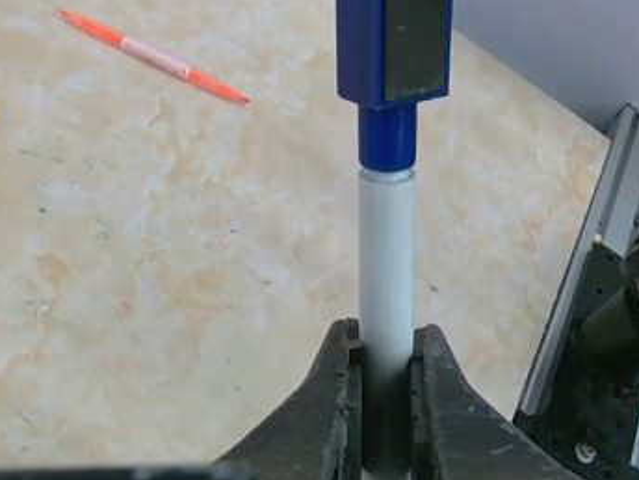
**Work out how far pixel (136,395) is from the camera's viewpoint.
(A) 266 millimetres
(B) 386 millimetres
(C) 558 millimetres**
B

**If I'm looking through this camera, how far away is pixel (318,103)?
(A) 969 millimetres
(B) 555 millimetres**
B

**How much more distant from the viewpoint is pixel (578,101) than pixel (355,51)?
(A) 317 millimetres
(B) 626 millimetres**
B

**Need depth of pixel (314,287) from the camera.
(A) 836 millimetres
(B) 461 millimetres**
B

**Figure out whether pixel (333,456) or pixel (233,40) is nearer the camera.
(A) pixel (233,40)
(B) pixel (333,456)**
B

